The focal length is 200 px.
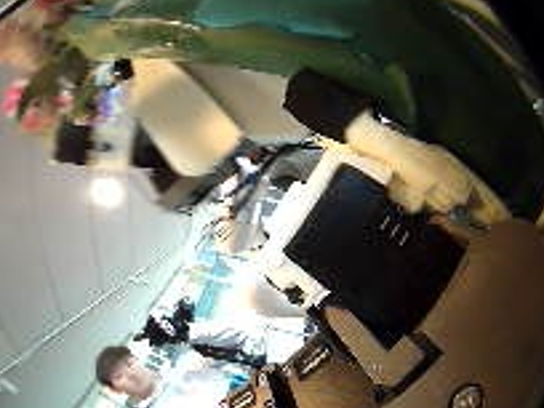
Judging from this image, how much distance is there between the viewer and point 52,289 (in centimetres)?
89.9

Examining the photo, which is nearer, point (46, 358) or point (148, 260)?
point (46, 358)

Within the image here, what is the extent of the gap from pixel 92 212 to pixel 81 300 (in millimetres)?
941

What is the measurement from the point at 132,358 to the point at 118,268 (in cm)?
192.6

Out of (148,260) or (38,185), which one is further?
(148,260)

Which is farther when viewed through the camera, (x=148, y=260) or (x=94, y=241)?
(x=148, y=260)

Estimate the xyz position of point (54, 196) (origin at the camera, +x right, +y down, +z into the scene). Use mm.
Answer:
(-1619, -153, 966)

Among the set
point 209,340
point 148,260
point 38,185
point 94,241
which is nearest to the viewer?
point 209,340

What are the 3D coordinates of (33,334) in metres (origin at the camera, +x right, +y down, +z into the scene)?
(-1.848, 1.007, 0.606)

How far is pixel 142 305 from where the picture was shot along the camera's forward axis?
2.472 metres

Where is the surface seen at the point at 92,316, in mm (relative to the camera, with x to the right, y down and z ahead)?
(-1885, 1185, 1358)

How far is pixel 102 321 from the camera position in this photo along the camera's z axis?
1.530 metres

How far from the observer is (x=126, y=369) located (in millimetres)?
427

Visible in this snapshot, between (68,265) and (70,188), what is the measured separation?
0.717 metres

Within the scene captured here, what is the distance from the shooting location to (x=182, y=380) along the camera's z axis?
53.0 cm

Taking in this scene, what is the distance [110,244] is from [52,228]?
2.616ft

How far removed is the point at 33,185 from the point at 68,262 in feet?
2.576

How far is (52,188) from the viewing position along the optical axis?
3.069 feet

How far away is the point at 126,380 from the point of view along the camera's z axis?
0.404 meters

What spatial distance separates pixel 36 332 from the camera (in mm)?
640

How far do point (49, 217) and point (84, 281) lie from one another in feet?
2.642

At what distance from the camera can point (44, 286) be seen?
819 mm

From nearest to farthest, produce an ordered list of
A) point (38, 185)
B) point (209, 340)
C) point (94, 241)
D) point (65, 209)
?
point (209, 340) < point (38, 185) < point (65, 209) < point (94, 241)
